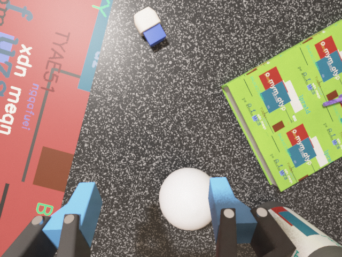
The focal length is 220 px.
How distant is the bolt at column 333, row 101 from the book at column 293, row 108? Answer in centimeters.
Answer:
That's roughly 3.9cm.
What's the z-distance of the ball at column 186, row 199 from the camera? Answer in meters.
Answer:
Roughly 0.188m.
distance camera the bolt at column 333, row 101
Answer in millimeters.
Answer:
That's 220mm.
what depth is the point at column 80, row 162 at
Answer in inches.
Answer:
The point at column 80, row 162 sits about 9.1in away.
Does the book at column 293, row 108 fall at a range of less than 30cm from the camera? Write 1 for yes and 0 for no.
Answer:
1
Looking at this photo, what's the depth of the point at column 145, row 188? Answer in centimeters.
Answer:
About 23.9cm from the camera.
